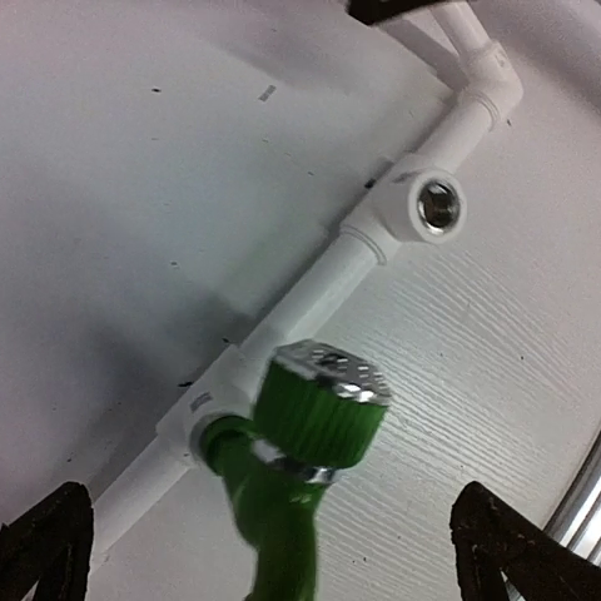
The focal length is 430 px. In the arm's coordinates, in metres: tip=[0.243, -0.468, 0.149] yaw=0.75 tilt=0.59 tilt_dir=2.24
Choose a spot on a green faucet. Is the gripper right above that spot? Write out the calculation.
Green faucet: pixel (312, 427)
Spot straight below the gripper: (274, 487)
Offset right in the picture: about 0.009 m
Offset up in the picture: about 0.019 m
Picture right, in the arm's axes = (cos(yaw), sin(yaw)) = (cos(0.75), sin(0.75)) = (0.732, 0.682)
Picture up, in the arm's axes = (-sin(yaw), cos(yaw)) = (-0.682, 0.732)
Move = offset right * picture right + offset up * picture up = 0.009 * (0.732, 0.682) + 0.019 * (-0.682, 0.732) = (-0.006, 0.020) m
Goal = tip + move = (0.243, -0.468) + (-0.006, 0.020) = (0.237, -0.448) m
Length of the move = sqrt((-0.006)^2 + 0.020^2) = 0.021 m
Lined up (within 0.02 m)? 0.021 >= 0.02, so no
